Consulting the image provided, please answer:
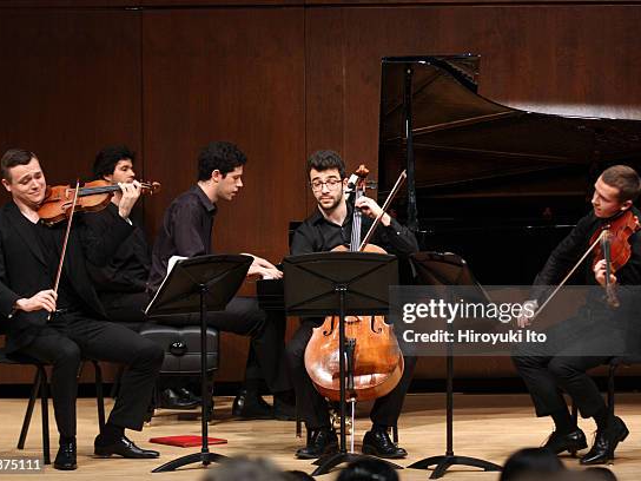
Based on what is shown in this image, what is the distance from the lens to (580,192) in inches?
450

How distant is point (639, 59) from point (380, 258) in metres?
5.20

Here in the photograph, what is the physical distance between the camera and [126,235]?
9.22 metres

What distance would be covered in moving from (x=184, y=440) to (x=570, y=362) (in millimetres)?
1937

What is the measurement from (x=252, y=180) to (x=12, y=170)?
4.28 metres

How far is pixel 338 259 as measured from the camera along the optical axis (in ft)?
26.3

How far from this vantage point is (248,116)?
1298 cm

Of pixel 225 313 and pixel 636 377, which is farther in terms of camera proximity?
pixel 636 377

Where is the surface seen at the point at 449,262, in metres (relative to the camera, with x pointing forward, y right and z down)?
(8.05, 0.46, 0.08)

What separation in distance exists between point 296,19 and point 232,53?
41 cm

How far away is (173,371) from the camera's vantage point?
10.7 meters

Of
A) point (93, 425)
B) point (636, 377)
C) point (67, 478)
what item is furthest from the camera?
point (636, 377)

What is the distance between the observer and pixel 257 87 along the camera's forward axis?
1296 centimetres

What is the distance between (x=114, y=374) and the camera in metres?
13.1

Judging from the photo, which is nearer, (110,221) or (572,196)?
(110,221)

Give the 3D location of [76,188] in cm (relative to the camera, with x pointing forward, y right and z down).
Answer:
(906, -98, -21)

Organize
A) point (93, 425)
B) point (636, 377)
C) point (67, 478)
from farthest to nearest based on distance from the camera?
point (636, 377)
point (93, 425)
point (67, 478)

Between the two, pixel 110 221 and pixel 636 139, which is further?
pixel 636 139

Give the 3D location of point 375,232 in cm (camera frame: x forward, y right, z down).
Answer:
(977, 24, -3)

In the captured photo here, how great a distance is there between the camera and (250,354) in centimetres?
1160

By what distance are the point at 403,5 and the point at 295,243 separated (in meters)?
3.31

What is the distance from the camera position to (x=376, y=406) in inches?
362

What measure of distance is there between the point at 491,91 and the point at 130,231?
413 cm
